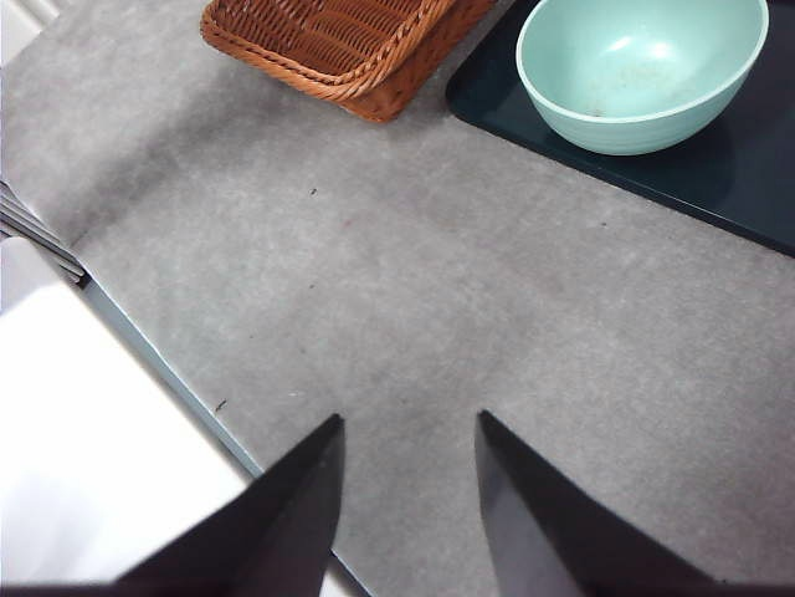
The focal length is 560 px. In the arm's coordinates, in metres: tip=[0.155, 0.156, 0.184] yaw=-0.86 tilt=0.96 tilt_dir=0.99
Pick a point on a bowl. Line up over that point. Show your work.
Bowl: at (640, 69)
Where the gripper would land: (536, 535)
Gap right in the picture: about 0.093 m
Gap up in the picture: about 0.257 m
Picture right, in the arm's axes = (cos(yaw), sin(yaw)) = (cos(-0.86), sin(-0.86)) = (0.652, -0.758)
Picture up, in the arm's axes = (-sin(yaw), cos(yaw)) = (0.758, 0.652)
Move = gap right * picture right + gap up * picture up = 0.093 * (0.652, -0.758) + 0.257 * (0.758, 0.652) = (0.255, 0.097) m
New position = tip + move = (0.155, 0.156) + (0.255, 0.097) = (0.410, 0.253) m
Length of the move = sqrt(0.255^2 + 0.097^2) = 0.273 m
Lined up to begin with (within 0.02 m)? 0.273 >= 0.02, so no
